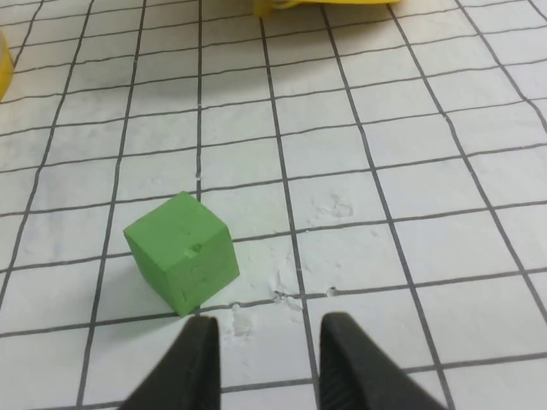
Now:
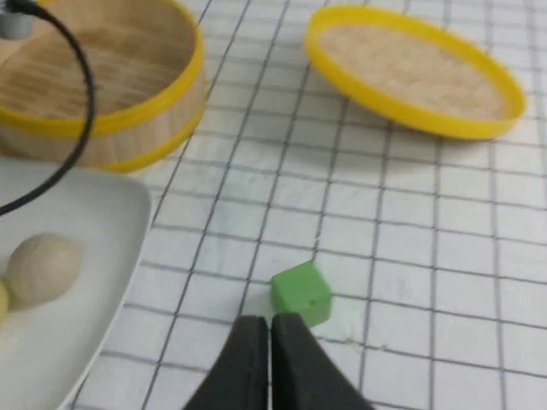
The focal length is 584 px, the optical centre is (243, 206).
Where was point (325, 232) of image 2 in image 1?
[208, 166]
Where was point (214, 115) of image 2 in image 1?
[26, 77]
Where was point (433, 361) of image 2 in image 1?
[415, 290]
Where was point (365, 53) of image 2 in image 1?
out of view
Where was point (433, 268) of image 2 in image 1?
[373, 169]
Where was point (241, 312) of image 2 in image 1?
[98, 303]
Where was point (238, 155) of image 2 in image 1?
[66, 111]
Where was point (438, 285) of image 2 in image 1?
[385, 187]
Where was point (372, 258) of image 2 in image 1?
[283, 180]
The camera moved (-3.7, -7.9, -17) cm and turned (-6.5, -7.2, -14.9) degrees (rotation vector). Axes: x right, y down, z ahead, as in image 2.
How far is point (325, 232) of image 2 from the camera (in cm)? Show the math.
Same point in image 1: (208, 166)
Lens distortion: small
Without the rotation = (208, 166) rotated by (6.5, 7.2, 14.9) degrees = (301, 101)
Disparity in y = 101 - 232 = -131 px
Pixels from centre = 101 - 206 = -105 px
Depth = (focal length × move down - pixels from centre × move ahead) / disparity = (584 × (-7.9) - (-105) × (-17)) / (-131) = (-4613.6 - 1785) / (-131) = -6398.6 / (-131) = 48.8 cm
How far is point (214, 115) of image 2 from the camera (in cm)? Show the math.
Same point in image 1: (26, 77)
Lens distortion: small
Without the rotation = (26, 77) rotated by (6.5, 7.2, 14.9) degrees = (148, -31)
Disparity in y = -31 - 115 = -146 px
Pixels from centre = -31 - 206 = -237 px
Depth = (focal length × move down - pixels from centre × move ahead) / disparity = (584 × (-7.9) - (-237) × (-17)) / (-146) = (-4613.6 - 4029) / (-146) = -8642.6 / (-146) = 59.2 cm
